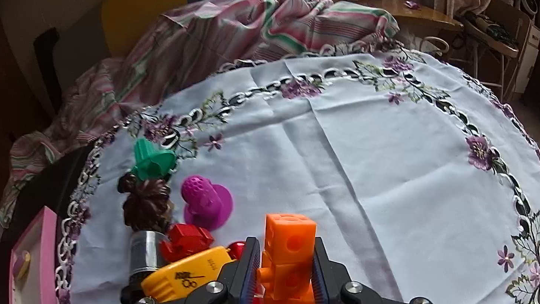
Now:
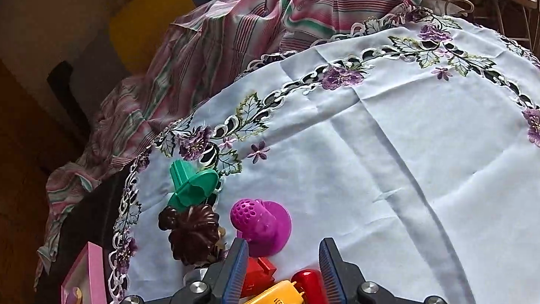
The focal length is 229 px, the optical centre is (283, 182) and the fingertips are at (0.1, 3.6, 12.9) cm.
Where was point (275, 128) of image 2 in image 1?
[233, 124]
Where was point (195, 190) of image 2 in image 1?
[153, 167]
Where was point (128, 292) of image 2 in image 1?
[76, 258]
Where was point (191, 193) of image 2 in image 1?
[149, 169]
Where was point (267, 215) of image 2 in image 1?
[213, 193]
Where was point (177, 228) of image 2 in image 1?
[133, 193]
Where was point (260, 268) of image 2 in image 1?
[199, 234]
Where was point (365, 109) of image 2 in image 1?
[315, 118]
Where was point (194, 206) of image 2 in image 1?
[150, 179]
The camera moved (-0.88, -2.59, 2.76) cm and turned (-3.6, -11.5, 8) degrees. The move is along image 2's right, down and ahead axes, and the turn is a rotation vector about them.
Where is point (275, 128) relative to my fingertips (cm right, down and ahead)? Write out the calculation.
Match in image 1: (233, 124)
Lens distortion: too large to triangulate
Estimated depth: about 27.7 cm
Right of the camera: about -0.9 cm
Down from the camera: about -6.7 cm
Offset = (right, down, depth) - fingertips = (-0.9, -6.7, 27.7) - (0.1, 3.6, 12.9) = (-1.0, -10.3, 14.8) cm
Between the fingers? no
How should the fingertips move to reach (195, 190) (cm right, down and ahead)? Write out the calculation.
Match in image 1: (153, 167)
Lens distortion: noticeable, but triangulation still works here
Corrected for the turn = (153, 167) rotated by (3.6, 11.5, -8) degrees = (206, 168)
Disparity in y = 168 - 190 = -22 px
Pixels from centre = 168 - 182 = -14 px
Depth = (focal length * move down - pixels from centre * move ahead) / disparity = (229 * (-2.59) - (-14) * 2.76) / (-22) = (-593.11 - (-38.64)) / (-22) = -554.47 / (-22) = 25.2 cm
Right of the camera: about -10.1 cm
Down from the camera: about 0.9 cm
Offset = (right, down, depth) - fingertips = (-10.1, 0.9, 25.2) - (0.1, 3.6, 12.9) = (-10.2, -2.7, 12.3) cm
Between the fingers? no
